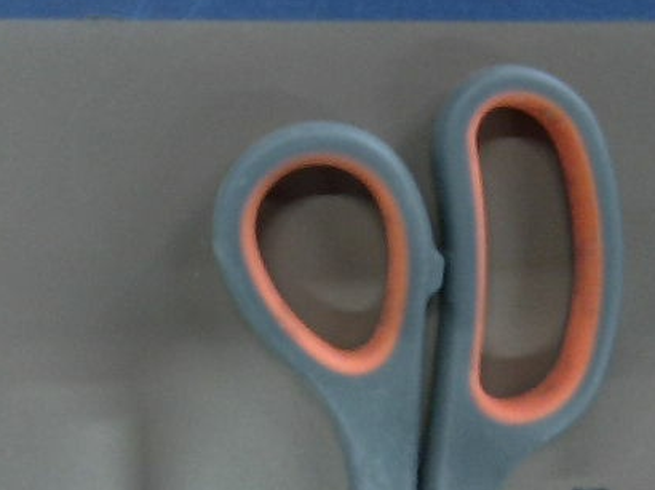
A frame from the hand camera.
[request] I'd like to know the distance between the surface at (636,169) and the surface at (26,184).
[reply] 123 mm.
[request] If I'm looking through this camera, how far away is the surface at (26,184)?
[reply] 142 mm.
[request] So is the surface at (638,131) further from the camera than 300 mm, would you say?
[reply] No.
[request] How far is the surface at (481,216) from me, looking through this camera?
[reply] 148 mm.
[request] Estimate how far from the lens the surface at (171,163) is.
[reply] 145 mm.
[request] How much distance separates the camera from the surface at (214,377)?
[reply] 151 mm.
[request] What's the z-distance of the surface at (518,476) from the camera?
[reply] 161 mm.
